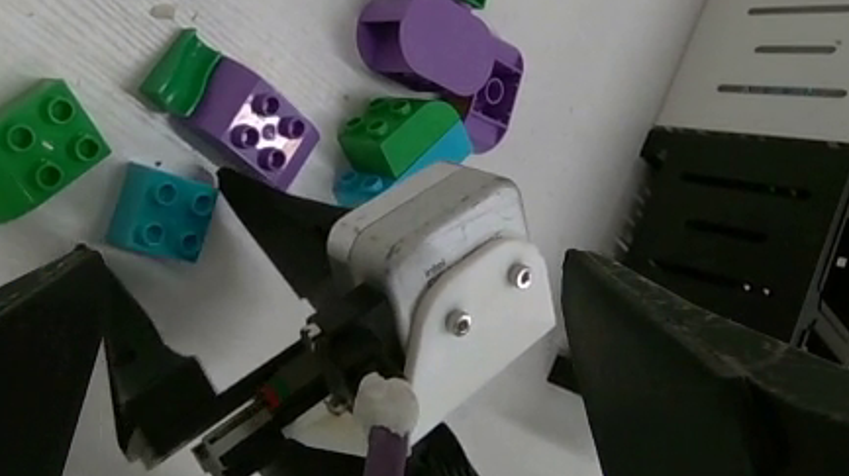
For alignment with the green lego located at (14, 157), what lateral step should the arm take (millimeters)?
left 108
Straight-line distance, gripper fingertips to the blue lego located at (163, 212) (millimeters)? Number only.
157
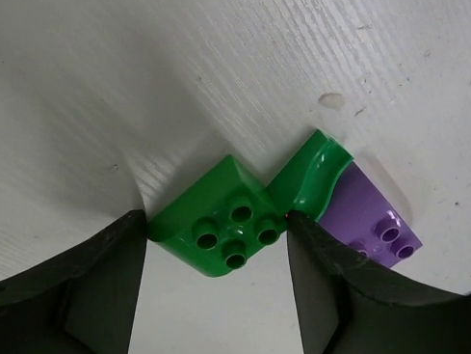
For alignment with the small green plastic studded brick located at (223, 219), what lateral step should the arm take (millimeters)?
right 4
Straight-line distance, gripper fingertips to the green lego located at (302, 186) (millimeters)? Number only.
36
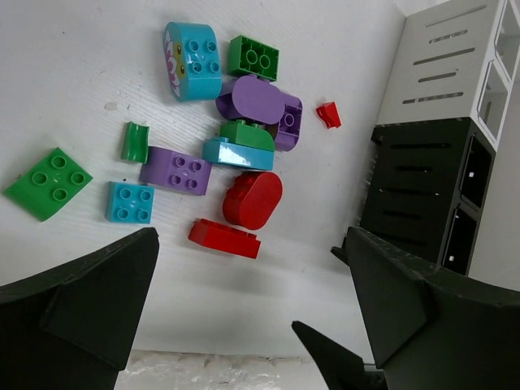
For alignment with the purple brick located at (172, 170), what lateral step should the arm take (millimeters)?
left 70
Straight-line distance, gripper fingertips to the blue lego located at (190, 44) (millimeters)? Number only.
174
